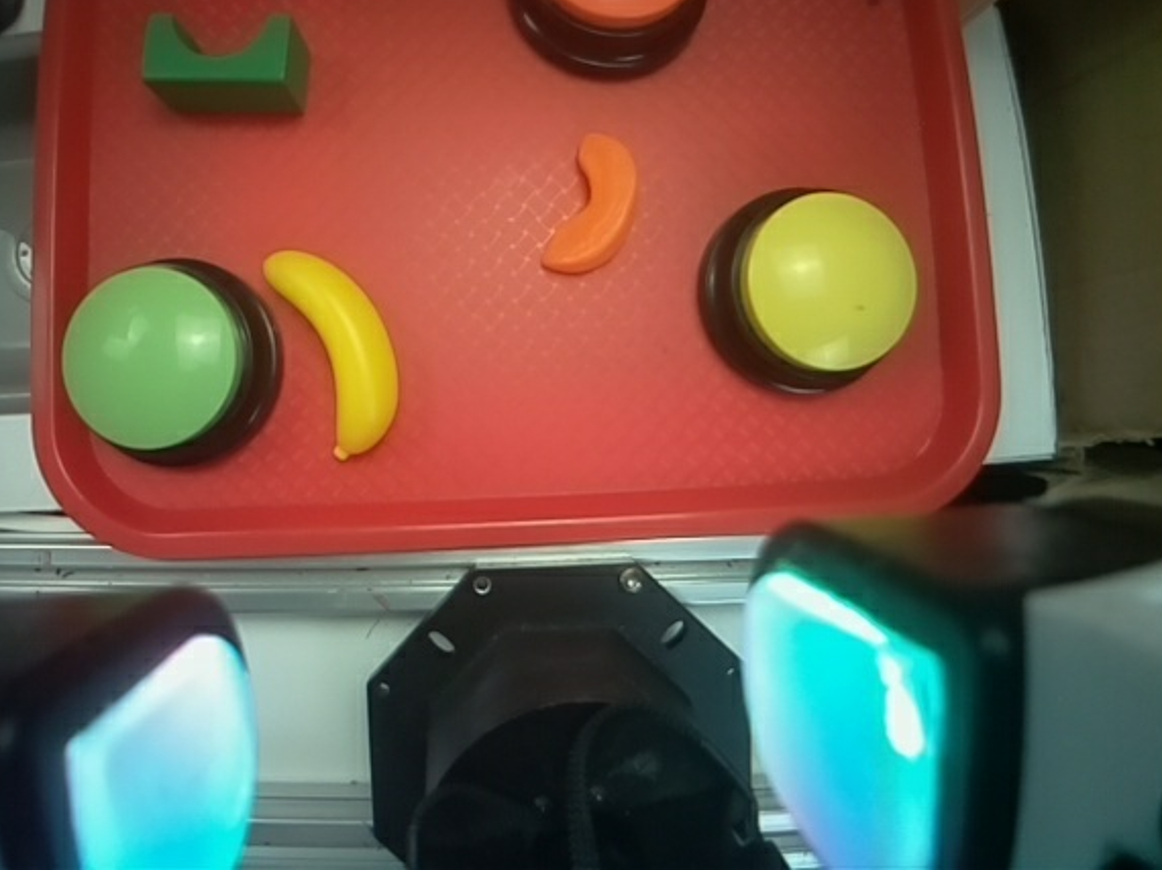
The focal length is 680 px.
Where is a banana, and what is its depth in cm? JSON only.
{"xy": [312, 284], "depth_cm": 27.8}
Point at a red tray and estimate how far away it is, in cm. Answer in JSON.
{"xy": [573, 410], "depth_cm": 29.7}
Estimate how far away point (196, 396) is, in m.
0.258
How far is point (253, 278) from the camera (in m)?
0.292
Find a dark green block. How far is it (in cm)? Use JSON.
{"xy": [266, 76], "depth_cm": 27.3}
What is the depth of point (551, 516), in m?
0.287
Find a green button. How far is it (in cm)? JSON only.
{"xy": [153, 339], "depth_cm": 25.5}
